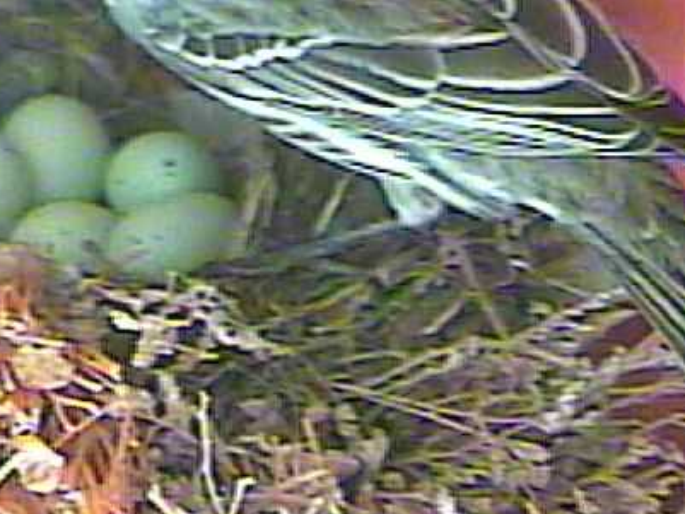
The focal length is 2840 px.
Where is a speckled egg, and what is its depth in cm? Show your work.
Position in the image: (171, 236)
Opposite edges: (108, 258), (236, 212)
Apparent size = sqrt((236 - 108)^2 + (258 - 212)^2) = 136 px
Actual size ≈ 1.8 cm
Depth = focal length * actual size / apparent size = 2840 * 1.8 / 136 = 37.6 cm
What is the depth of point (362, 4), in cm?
35.9
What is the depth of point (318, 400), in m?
0.347
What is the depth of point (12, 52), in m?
0.417
